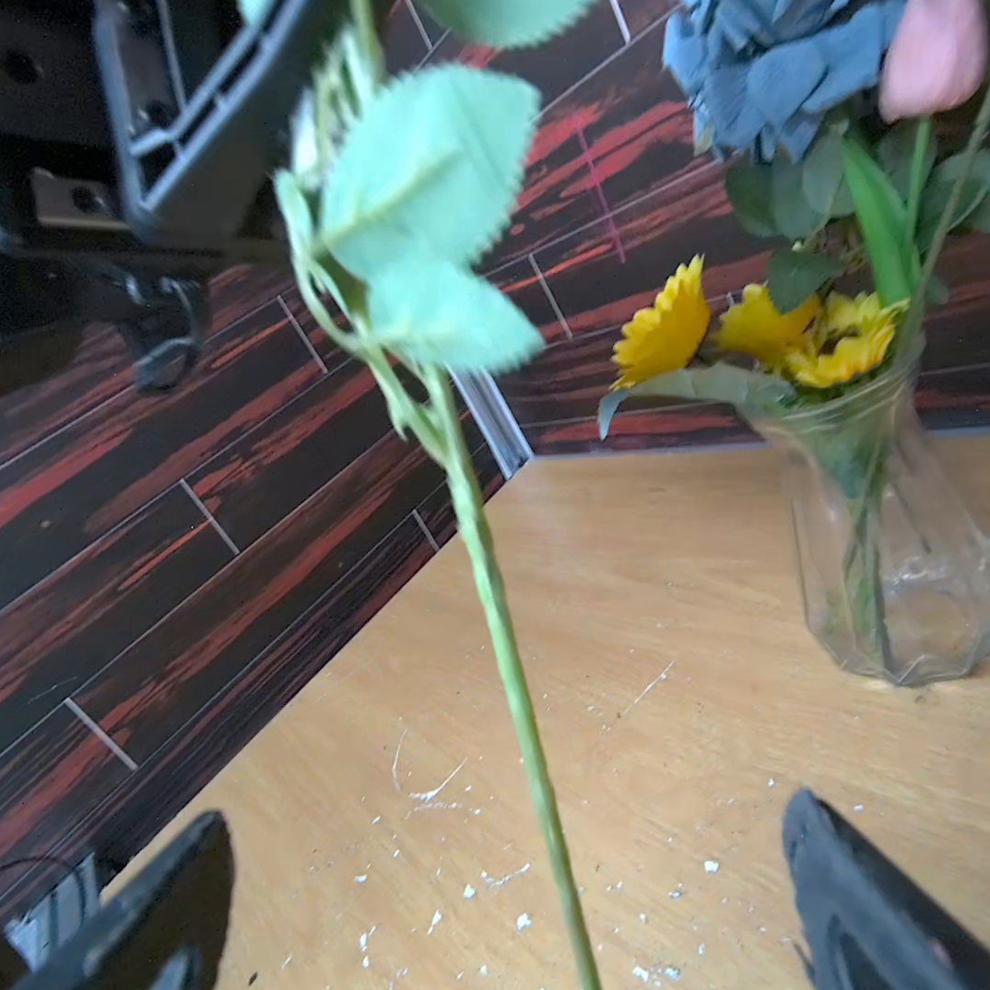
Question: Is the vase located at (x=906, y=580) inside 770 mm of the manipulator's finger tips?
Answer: Yes.

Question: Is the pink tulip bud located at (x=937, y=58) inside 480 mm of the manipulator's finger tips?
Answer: Yes.

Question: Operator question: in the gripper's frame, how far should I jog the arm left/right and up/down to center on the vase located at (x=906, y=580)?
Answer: Right 224 mm; down 108 mm.

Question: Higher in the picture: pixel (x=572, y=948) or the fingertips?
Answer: The fingertips.

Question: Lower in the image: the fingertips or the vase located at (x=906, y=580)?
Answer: The fingertips.

